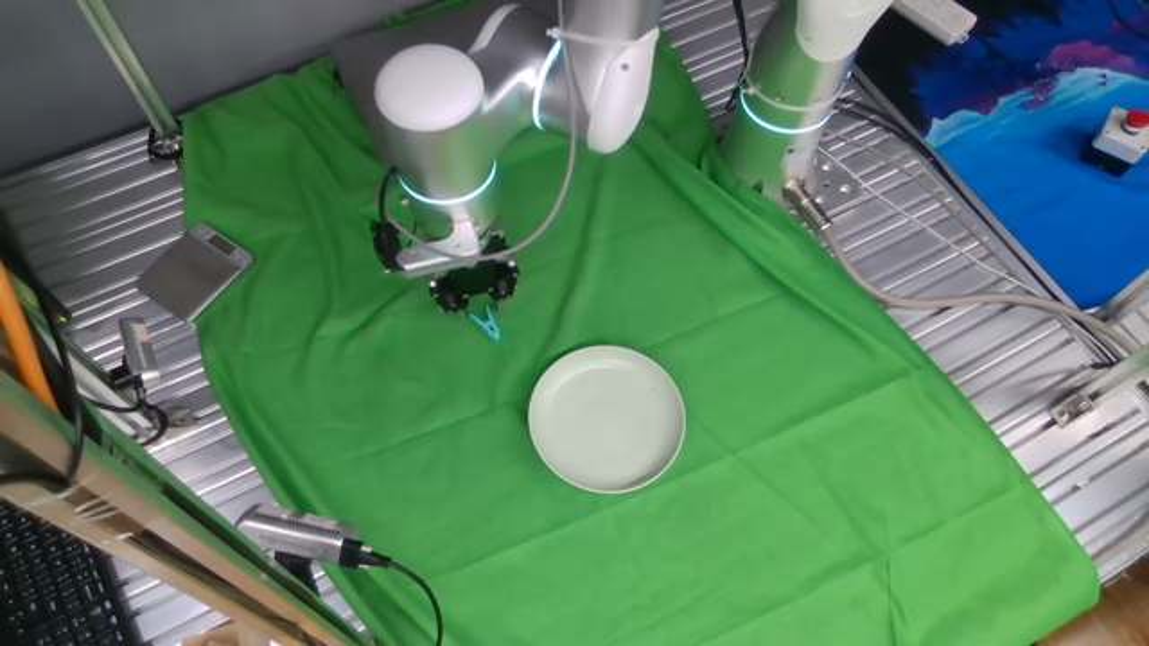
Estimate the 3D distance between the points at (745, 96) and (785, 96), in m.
0.07
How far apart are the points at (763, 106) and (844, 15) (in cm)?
17.4
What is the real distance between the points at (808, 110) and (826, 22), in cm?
15.1
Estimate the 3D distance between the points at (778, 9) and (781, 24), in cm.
1.8
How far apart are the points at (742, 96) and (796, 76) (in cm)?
10.9
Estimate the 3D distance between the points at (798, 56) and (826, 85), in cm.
6.7
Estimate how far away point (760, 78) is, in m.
1.04
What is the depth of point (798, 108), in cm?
104.4
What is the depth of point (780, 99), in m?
1.04
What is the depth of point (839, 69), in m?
1.00
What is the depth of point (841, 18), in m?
0.91
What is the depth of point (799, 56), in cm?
97.1
